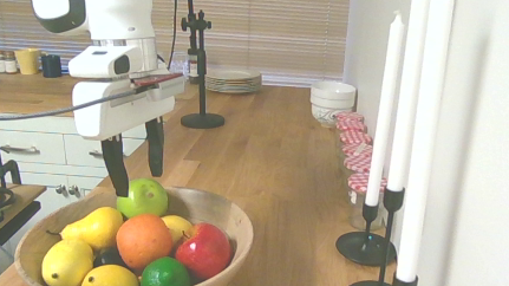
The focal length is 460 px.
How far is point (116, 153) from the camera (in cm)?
62.9
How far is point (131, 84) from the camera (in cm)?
64.0
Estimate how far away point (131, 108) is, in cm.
64.3
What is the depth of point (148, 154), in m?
0.73
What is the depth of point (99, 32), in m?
0.61
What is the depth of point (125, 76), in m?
0.61
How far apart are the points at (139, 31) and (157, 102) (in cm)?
12.5
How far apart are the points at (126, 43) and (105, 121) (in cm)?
10.8
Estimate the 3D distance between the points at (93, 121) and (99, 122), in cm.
0.7
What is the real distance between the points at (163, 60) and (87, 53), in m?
0.15
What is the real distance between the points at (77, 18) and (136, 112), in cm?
14.6
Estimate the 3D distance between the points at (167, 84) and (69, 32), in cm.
15.8
